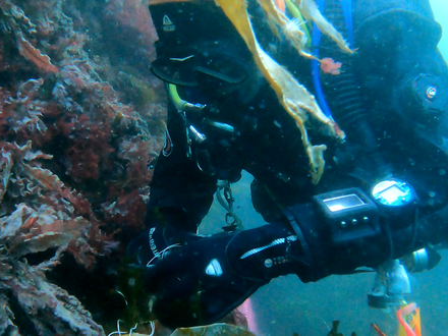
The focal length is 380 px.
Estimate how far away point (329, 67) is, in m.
0.58
